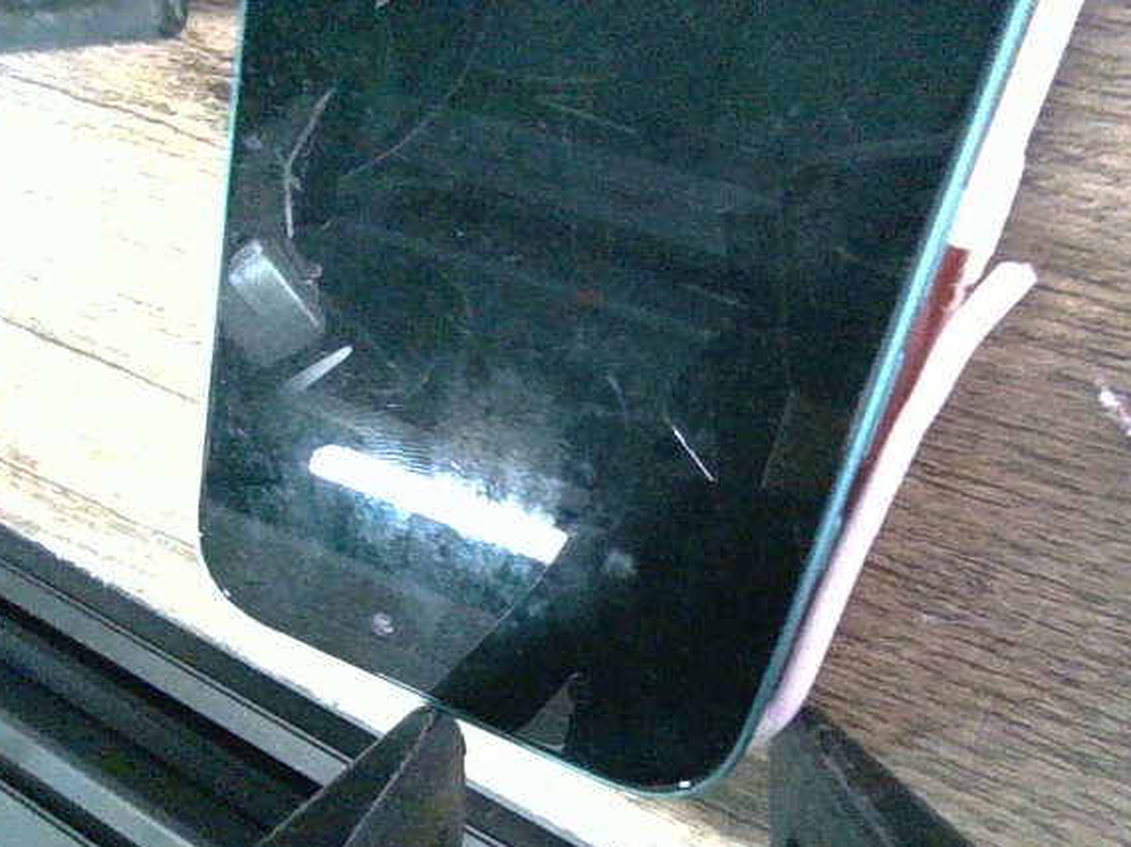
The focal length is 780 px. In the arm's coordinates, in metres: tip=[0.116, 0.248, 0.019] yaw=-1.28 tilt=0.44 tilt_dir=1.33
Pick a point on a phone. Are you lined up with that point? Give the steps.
Phone: pixel (580, 272)
Going straight down, the gripper lands at: (618, 755)
Offset right in the picture ~ -0.002 m
Offset up in the picture ~ 0.057 m
Picture right, in the arm's axes = (cos(yaw), sin(yaw)) = (cos(-1.28), sin(-1.28)) = (0.287, -0.958)
Picture up, in the arm's axes = (-sin(yaw), cos(yaw)) = (0.958, 0.287)
Move = offset right * picture right + offset up * picture up = -0.002 * (0.287, -0.958) + 0.057 * (0.958, 0.287) = (0.054, 0.018) m
New position = tip + move = (0.116, 0.248) + (0.054, 0.018) = (0.170, 0.266) m
Length of the move = sqrt(0.054**2 + 0.018**2) = 0.057 m
Lined up (within 0.02 m)? 0.057 >= 0.02, so no
